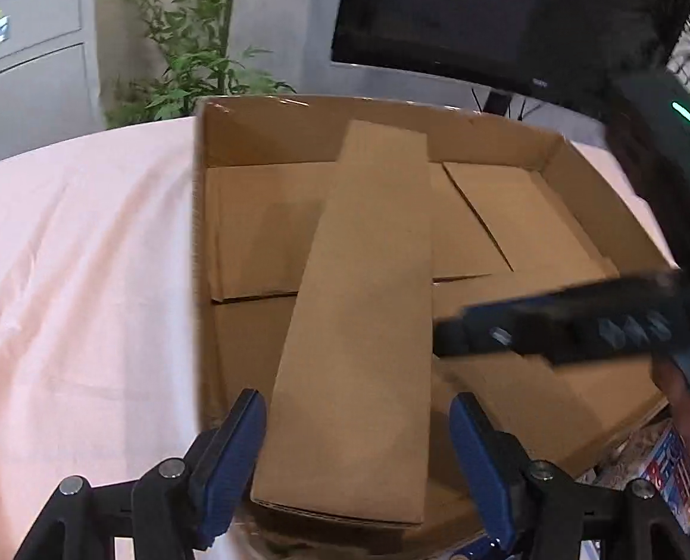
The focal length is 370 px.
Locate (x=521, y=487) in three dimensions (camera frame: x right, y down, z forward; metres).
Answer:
(0.039, 0.047, 0.066)

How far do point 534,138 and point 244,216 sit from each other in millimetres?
360

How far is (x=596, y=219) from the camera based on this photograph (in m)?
0.37

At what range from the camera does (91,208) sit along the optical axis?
0.27 meters

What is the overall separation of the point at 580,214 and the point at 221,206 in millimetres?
413

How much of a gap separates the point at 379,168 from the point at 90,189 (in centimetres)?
27.9

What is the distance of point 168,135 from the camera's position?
1.183 ft

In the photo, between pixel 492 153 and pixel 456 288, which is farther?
pixel 492 153

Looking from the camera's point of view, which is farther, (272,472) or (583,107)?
(583,107)

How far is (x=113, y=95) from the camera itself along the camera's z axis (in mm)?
486

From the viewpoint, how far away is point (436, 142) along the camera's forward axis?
368 mm

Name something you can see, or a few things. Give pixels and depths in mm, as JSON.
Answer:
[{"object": "long cardboard insert", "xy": [361, 329], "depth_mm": 145}, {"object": "large open cardboard box", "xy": [611, 204], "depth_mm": 349}, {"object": "pink-clothed table", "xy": [45, 305], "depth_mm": 206}]

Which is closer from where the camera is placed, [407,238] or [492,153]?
[407,238]

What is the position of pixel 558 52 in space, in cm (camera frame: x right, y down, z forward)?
(53.6, -58.9, 68.3)

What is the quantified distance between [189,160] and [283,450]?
1.049 feet

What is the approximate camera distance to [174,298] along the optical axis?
0.772ft

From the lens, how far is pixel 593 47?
0.67 m

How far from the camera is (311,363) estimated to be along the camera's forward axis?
0.13 meters
